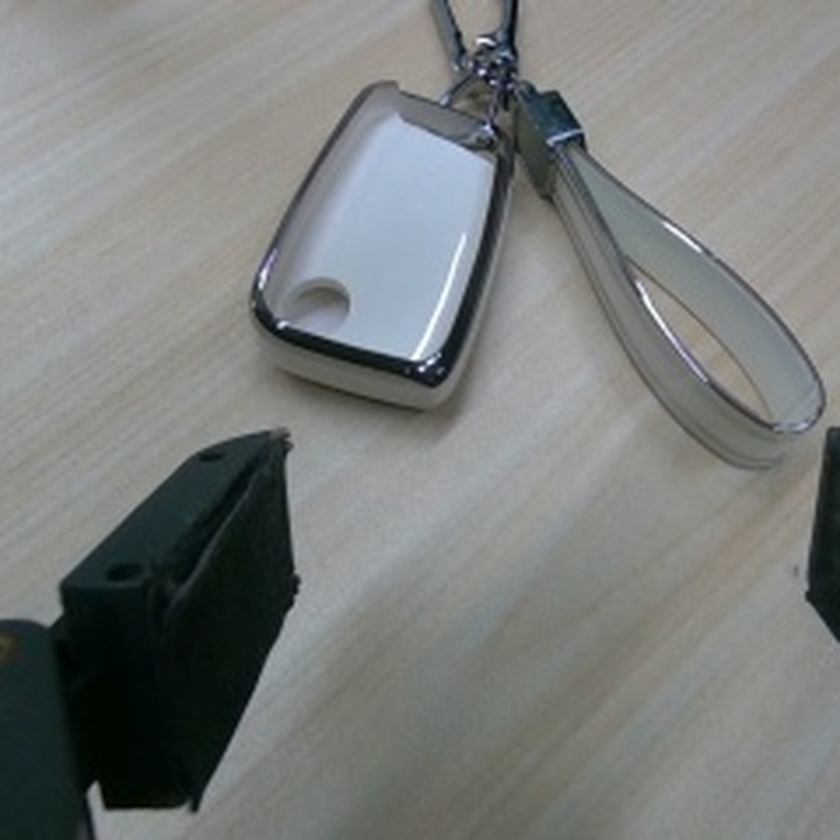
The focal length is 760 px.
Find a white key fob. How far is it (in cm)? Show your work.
Pixel: (376, 267)
Opposite edges: (289, 211), (491, 278)
Size in the image = √((491 − 289)² + (278 − 211)²) = 213 px
Physical size ≈ 4.2 cm
Distance from the camera = focal length × physical size ÷ size in the image = 760 × 4.2 ÷ 213 = 15.0 cm
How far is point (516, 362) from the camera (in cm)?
15.1
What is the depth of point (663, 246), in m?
0.155
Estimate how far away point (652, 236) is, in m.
0.155
